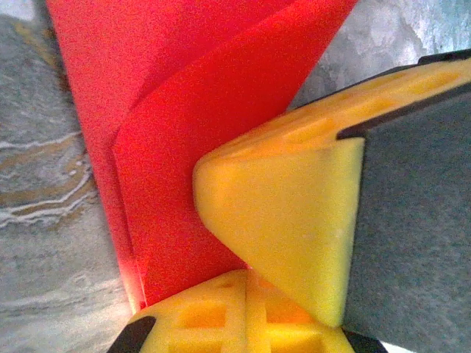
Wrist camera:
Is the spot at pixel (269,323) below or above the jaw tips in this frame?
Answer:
below
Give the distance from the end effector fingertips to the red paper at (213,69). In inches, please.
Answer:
2.6in
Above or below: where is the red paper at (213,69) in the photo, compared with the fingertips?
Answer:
above
